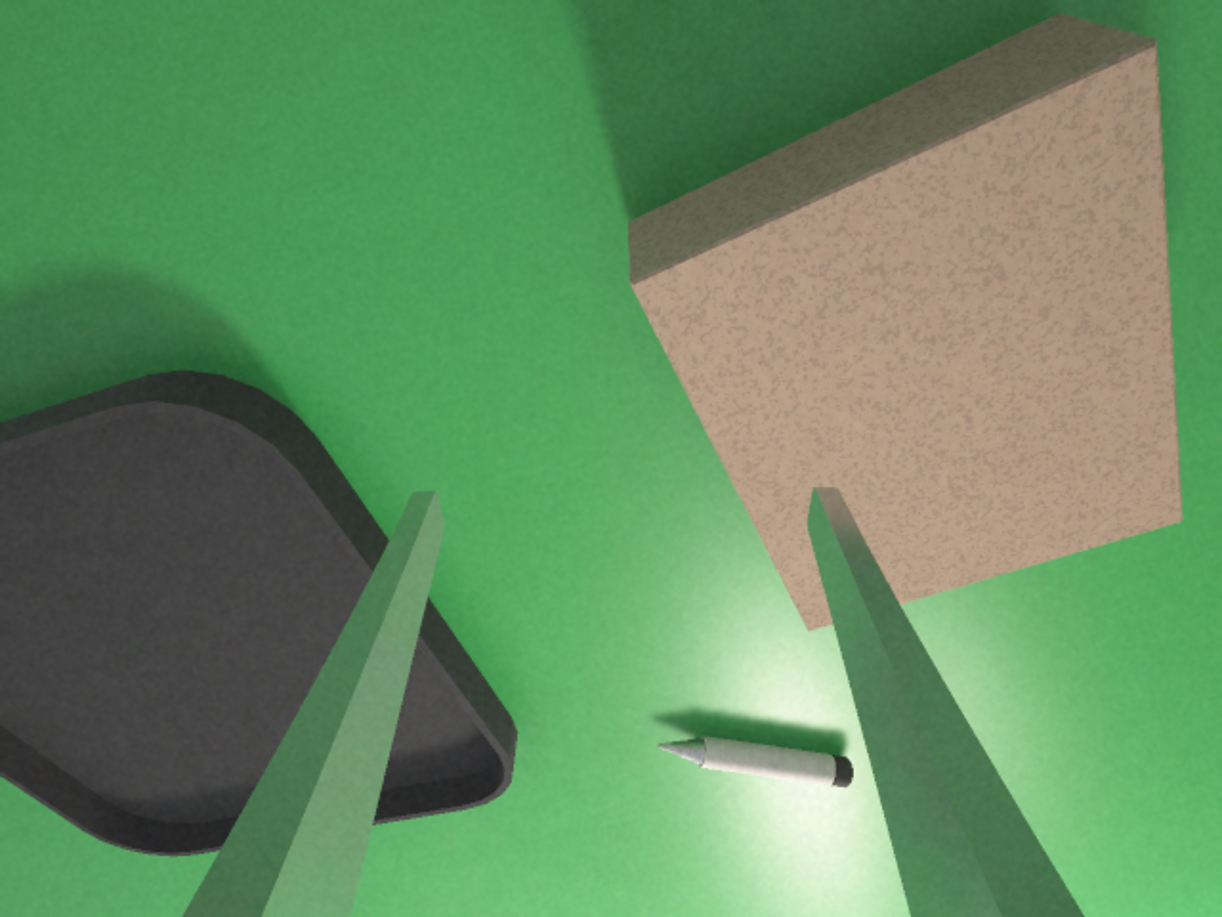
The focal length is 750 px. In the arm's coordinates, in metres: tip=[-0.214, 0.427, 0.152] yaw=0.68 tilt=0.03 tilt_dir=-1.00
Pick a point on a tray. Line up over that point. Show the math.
Tray: pixel (199, 616)
Spot straight below the gripper: (623, 259)
Offset right in the image ≈ -0.169 m
Offset up in the image ≈ -0.146 m
Image right, in the arm's axes = (cos(yaw), sin(yaw)) = (cos(0.68), sin(0.68)) = (0.778, 0.629)
Image up, in the arm's axes = (-sin(yaw), cos(yaw)) = (-0.629, 0.778)
Move = offset right × image right + offset up × image up = -0.169 × (0.778, 0.629) + (-0.146) × (-0.629, 0.778) = (-0.040, -0.220) m
Goal = tip + move = (-0.214, 0.427) + (-0.040, -0.220) = (-0.254, 0.207) m
Distance to move = √((-0.040)² + (-0.220)²) = 0.224 m
Lined up before moving (within 0.02 m)? 0.224 ≥ 0.02, so no
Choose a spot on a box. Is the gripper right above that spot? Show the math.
Box: pixel (940, 318)
Spot straight below the gripper: (623, 259)
Offset right in the image ≈ 0.075 m
Offset up in the image ≈ 0.001 m
Image right, in the arm's axes = (cos(yaw), sin(yaw)) = (cos(0.68), sin(0.68)) = (0.778, 0.629)
Image up, in the arm's axes = (-sin(yaw), cos(yaw)) = (-0.629, 0.778)
Move = offset right × image right + offset up × image up = 0.075 × (0.778, 0.629) + 0.001 × (-0.629, 0.778) = (0.058, 0.048) m
Goal = tip + move = (-0.214, 0.427) + (0.058, 0.048) = (-0.156, 0.475) m
Distance to move = √(0.058² + 0.048²) = 0.075 m
Lined up (within 0.02 m)? 0.075 ≥ 0.02, so no
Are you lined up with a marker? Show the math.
Marker: pixel (764, 761)
Spot straight below the gripper: (623, 259)
Offset right in the image ≈ 0.063 m
Offset up in the image ≈ -0.236 m
Image right, in the arm's axes = (cos(yaw), sin(yaw)) = (cos(0.68), sin(0.68)) = (0.778, 0.629)
Image up, in the arm's axes = (-sin(yaw), cos(yaw)) = (-0.629, 0.778)
Move = offset right × image right + offset up × image up = 0.063 × (0.778, 0.629) + (-0.236) × (-0.629, 0.778) = (0.197, -0.144) m
Goal = tip + move = (-0.214, 0.427) + (0.197, -0.144) = (-0.017, 0.283) m
Distance to move = √(0.197² + (-0.144)²) = 0.244 m
Lined up (within 0.02 m)? 0.244 ≥ 0.02, so no
